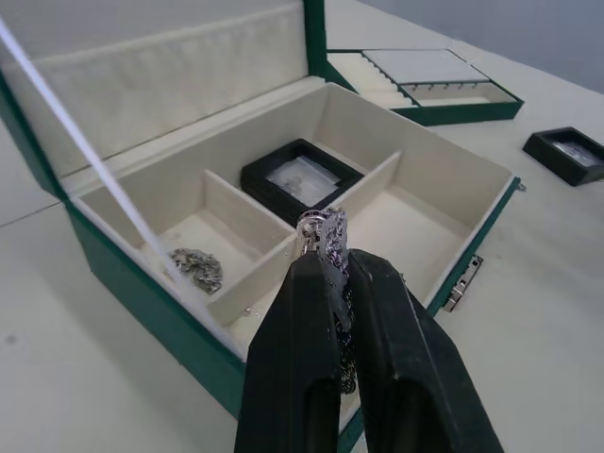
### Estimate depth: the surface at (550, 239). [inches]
12.0 inches.

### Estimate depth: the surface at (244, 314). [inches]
8.3 inches.

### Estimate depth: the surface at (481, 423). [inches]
2.1 inches.

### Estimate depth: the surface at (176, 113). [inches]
9.4 inches.

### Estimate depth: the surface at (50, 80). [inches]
7.1 inches.

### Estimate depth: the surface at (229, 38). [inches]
10.0 inches.

